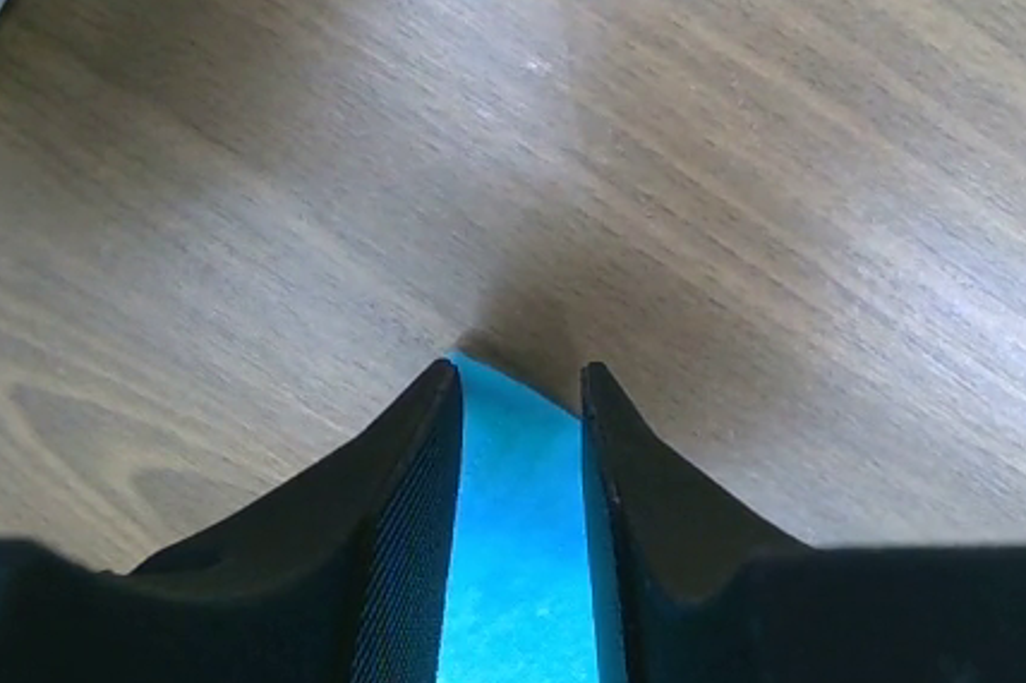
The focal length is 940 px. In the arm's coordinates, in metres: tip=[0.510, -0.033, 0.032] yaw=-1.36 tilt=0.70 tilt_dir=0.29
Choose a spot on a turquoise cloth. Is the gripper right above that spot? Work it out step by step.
Turquoise cloth: at (514, 641)
Where the gripper would land: (523, 365)
Offset right in the picture ≈ -0.003 m
Offset up in the picture ≈ -0.052 m
Picture right, in the arm's axes = (cos(yaw), sin(yaw)) = (cos(-1.36), sin(-1.36)) = (0.209, -0.978)
Picture up, in the arm's axes = (-sin(yaw), cos(yaw)) = (0.978, 0.209)
Move = offset right × picture right + offset up × picture up = -0.003 × (0.209, -0.978) + (-0.052) × (0.978, 0.209) = (-0.051, -0.008) m
New position = tip + move = (0.510, -0.033) + (-0.051, -0.008) = (0.459, -0.041) m
Distance to move = √((-0.051)² + (-0.008)²) = 0.052 m
Lined up (within 0.02 m)? 0.052 ≥ 0.02, so no
